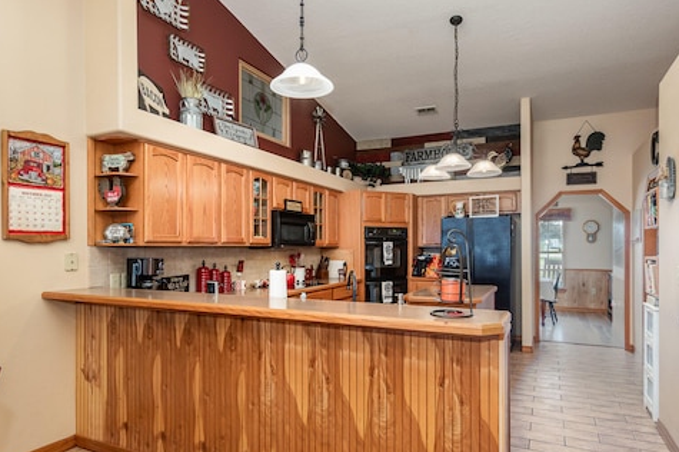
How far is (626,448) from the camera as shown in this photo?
2.87 metres

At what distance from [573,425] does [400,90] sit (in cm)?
417

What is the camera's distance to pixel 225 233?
13.0 ft

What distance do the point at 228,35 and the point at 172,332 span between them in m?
3.12

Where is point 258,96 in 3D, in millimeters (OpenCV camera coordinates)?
(-889, -1423, 4910)

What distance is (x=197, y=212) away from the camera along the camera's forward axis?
367 cm

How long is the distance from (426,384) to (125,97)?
8.64ft

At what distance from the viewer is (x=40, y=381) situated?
9.55 feet

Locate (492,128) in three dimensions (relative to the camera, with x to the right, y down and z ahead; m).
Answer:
(2.25, -1.43, 6.33)

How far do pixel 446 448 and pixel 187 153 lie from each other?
287 cm

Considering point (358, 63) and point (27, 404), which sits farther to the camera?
point (358, 63)

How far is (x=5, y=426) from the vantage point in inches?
107

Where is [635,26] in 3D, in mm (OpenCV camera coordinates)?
(2781, -1869, 4009)

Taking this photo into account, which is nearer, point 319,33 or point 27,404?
point 27,404

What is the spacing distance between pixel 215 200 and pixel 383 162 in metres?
3.78

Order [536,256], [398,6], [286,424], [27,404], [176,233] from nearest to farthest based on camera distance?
[286,424] < [27,404] < [176,233] < [398,6] < [536,256]

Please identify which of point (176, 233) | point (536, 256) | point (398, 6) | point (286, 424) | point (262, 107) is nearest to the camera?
point (286, 424)

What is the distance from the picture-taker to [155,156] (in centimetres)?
329

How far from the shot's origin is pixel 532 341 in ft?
18.9

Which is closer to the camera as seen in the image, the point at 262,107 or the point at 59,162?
the point at 59,162

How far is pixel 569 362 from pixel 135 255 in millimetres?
4918

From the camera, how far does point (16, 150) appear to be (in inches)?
110

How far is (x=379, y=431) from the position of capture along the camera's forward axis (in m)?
2.05
